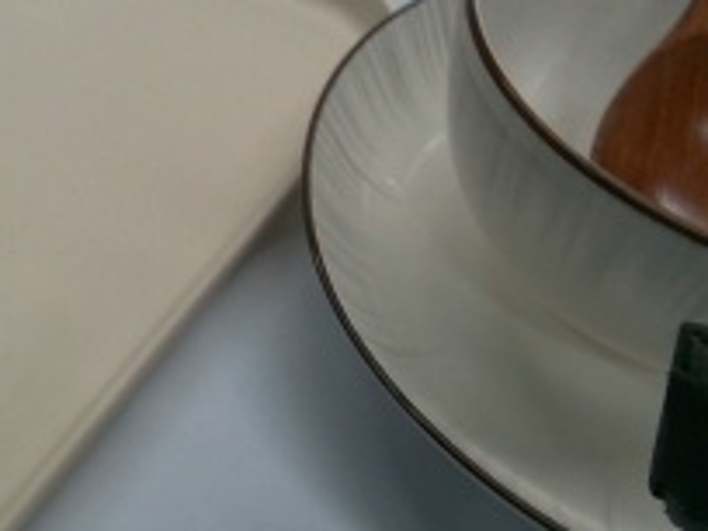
the depth at the plate @ (463, 393)? Tell me briefly.
=> Roughly 0.167 m from the viewpoint.
Determine whether point (150, 130) is positioned at a distance of less than 0.1 m from the camera. True or false?
=> False
Please report the distance between the lens and point (470, 43). Tell me briefly.
=> I'd estimate 0.137 m.
